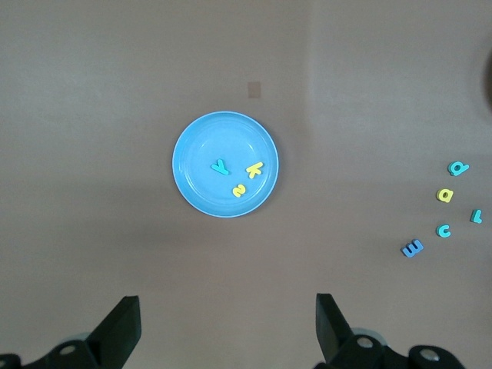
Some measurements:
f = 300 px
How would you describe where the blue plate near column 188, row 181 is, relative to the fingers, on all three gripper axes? Go 10.5 cm to the left, 3.9 cm up and 41.3 cm forward.
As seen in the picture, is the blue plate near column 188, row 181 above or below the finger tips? The blue plate near column 188, row 181 appears above the finger tips in the picture.
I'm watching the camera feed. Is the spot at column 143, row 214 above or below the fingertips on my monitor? In the picture, the spot at column 143, row 214 is above the fingertips.
